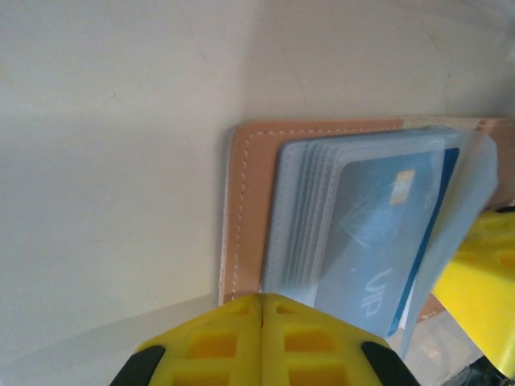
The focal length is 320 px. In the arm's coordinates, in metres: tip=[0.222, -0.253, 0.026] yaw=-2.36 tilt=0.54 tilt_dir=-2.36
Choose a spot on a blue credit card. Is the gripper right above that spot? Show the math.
Blue credit card: at (378, 233)
Where the gripper would land: (248, 291)
Gap right in the picture ≈ 0.037 m
Gap up in the picture ≈ 0.018 m
Picture right, in the arm's axes = (cos(yaw), sin(yaw)) = (cos(-2.36), sin(-2.36)) = (-0.710, -0.704)
Picture up, in the arm's axes = (-sin(yaw), cos(yaw)) = (0.704, -0.710)
Move = gap right · picture right + gap up · picture up = 0.037 · (-0.710, -0.704) + 0.018 · (0.704, -0.710) = (-0.014, -0.039) m
New position = tip + move = (0.222, -0.253) + (-0.014, -0.039) = (0.208, -0.292) m
Length of the move = √((-0.014)² + (-0.039)²) = 0.041 m
Lined up (within 0.02 m)? 0.041 ≥ 0.02, so no
